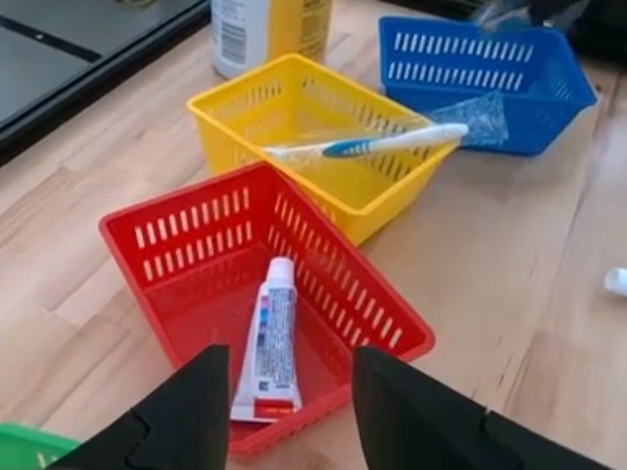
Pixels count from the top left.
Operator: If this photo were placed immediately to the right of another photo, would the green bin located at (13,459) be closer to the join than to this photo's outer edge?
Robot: yes
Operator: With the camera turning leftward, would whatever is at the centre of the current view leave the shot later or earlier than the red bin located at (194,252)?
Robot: earlier
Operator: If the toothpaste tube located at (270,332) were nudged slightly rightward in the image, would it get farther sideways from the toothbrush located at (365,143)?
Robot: no
